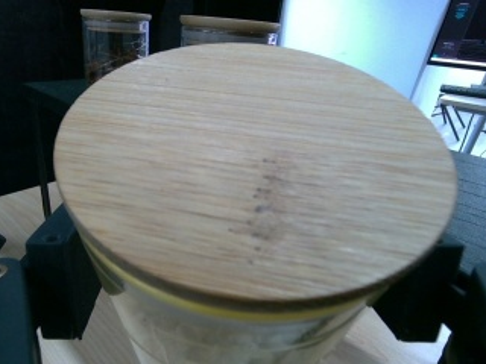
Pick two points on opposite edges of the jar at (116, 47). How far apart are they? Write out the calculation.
Real span ≈ 6.1 cm
Endpoints: (84, 47), (148, 47)
Span in the image = 148 − 84 = 64 px
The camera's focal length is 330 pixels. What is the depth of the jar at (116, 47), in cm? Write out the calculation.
Depth = focal length × real span ÷ span in the image = 330 × 6.1 ÷ 64 = 31.5 cm
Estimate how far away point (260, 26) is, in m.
0.20
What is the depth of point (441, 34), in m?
1.42
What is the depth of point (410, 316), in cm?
6.9
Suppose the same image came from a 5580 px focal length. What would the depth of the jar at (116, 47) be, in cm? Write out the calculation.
Depth = focal length × real span ÷ span in the image = 5580 × 6.1 ÷ 64 = 531.8 cm
